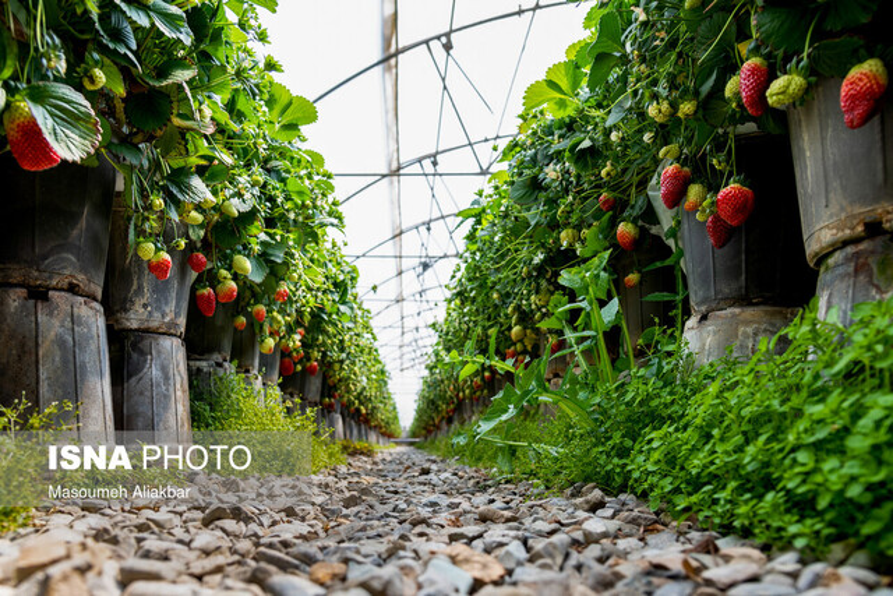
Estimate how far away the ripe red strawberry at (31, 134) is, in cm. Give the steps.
Edges: (11, 102), (53, 168)
Actual size ≈ 20.6 cm
Size in the image = √((53 - 11)² + (168 - 102)²) = 78 px
Focal length ≈ 610 px
Distance from the camera = focal length × actual size / size in the image = 610 × 20.6 / 78 = 161.1 cm
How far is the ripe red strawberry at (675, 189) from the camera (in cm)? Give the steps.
Edges: (681, 165), (666, 207)
Actual size ≈ 17.7 cm
Size in the image = √((681 - 666)² + (207 - 165)²) = 45 px
Distance from the camera = focal length × actual size / size in the image = 610 × 17.7 / 45 = 239.9 cm
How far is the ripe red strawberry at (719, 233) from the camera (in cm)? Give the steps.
Edges: (706, 223), (728, 242)
Actual size ≈ 11.4 cm
Size in the image = √((728 - 706)² + (242 - 223)²) = 29 px
Distance from the camera = focal length × actual size / size in the image = 610 × 11.4 / 29 = 239.8 cm
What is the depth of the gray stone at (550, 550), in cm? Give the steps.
Edges: (530, 551), (569, 550)
Actual size ≈ 9.4 cm
Size in the image = √((569 - 530)² + (551 - 550)²) = 39 px
Distance from the camera = focal length × actual size / size in the image = 610 × 9.4 / 39 = 147.0 cm
